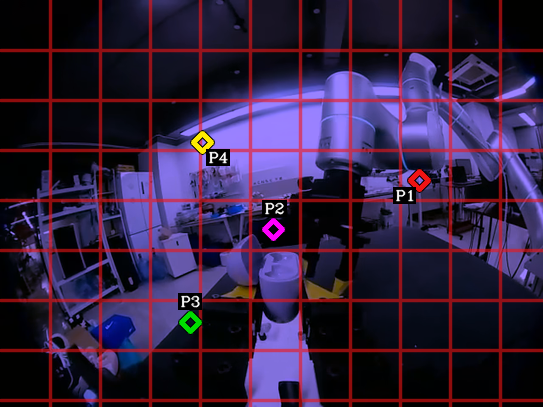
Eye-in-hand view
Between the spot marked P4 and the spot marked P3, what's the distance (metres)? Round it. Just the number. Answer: 3.8
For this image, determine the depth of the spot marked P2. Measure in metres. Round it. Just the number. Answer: 2.4
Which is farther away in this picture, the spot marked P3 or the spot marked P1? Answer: spot marked P1
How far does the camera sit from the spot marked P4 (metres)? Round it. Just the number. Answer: 3.3
